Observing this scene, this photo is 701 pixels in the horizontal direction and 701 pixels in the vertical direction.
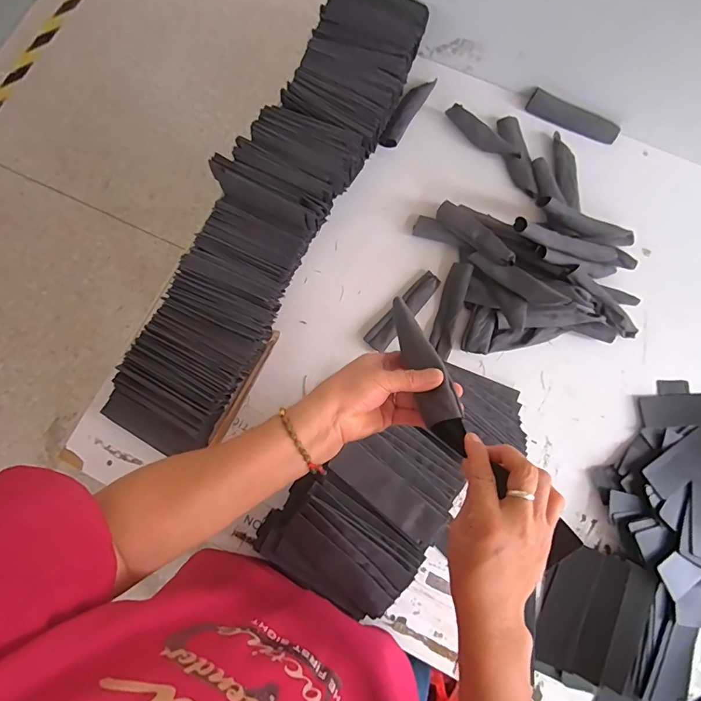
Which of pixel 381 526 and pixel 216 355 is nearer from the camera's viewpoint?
pixel 381 526

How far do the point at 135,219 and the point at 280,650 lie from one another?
161.8cm

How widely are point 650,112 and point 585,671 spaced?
832 mm

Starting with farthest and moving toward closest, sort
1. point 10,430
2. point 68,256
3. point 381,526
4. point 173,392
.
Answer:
point 68,256 → point 10,430 → point 173,392 → point 381,526

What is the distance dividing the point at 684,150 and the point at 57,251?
73.05 inches

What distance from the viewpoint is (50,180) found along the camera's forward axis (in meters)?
1.713

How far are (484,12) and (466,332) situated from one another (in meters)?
0.513

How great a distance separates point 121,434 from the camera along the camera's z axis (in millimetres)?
644

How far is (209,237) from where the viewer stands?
67.9 cm

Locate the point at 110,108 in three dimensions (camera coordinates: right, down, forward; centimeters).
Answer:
(-95.8, -96.5, 175.2)

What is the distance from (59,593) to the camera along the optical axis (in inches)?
10.11

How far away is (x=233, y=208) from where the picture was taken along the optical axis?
684mm

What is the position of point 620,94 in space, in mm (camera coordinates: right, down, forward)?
(440, -417, 712)

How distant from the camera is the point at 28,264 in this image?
1.602m

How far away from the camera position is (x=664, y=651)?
1.805 ft

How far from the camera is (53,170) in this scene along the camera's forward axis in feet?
5.662

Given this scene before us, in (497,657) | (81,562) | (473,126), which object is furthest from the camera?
(473,126)

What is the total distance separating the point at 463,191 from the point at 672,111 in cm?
35.7

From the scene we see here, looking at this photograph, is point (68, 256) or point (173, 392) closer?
point (173, 392)

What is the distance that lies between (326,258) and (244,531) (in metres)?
0.427

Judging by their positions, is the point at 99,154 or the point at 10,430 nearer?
the point at 10,430

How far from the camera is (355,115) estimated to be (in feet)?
2.109

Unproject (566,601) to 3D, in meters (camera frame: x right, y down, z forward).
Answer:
(0.286, 0.332, 0.575)
